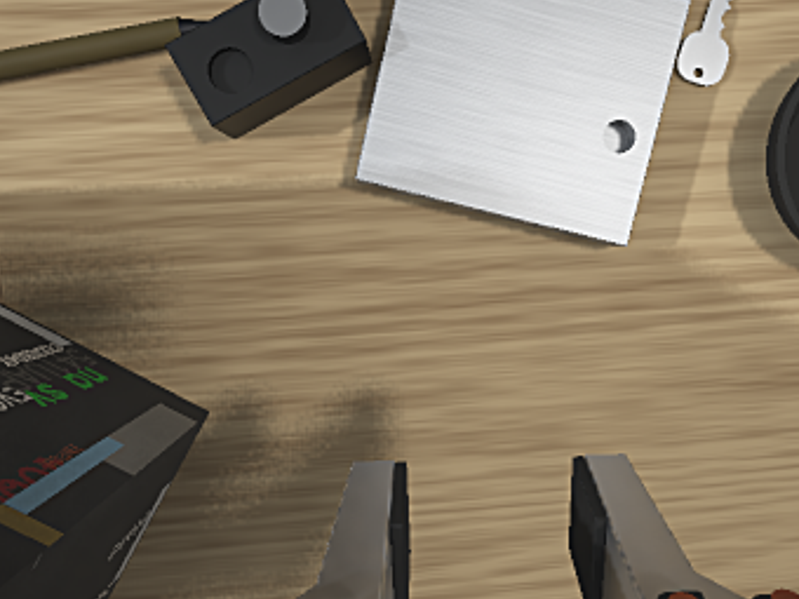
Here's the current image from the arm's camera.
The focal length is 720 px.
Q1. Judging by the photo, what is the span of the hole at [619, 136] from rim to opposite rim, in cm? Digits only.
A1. 1.3

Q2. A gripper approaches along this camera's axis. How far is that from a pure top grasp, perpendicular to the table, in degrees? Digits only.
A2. 5

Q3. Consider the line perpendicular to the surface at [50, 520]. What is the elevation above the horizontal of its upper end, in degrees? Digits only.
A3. 0

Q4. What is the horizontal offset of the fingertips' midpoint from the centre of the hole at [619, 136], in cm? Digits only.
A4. 11.4

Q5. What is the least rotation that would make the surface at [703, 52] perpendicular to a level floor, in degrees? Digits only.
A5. 90

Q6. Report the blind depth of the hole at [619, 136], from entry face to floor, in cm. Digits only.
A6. 1.1

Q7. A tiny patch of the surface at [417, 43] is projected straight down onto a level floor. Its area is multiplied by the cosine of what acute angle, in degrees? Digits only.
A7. 0

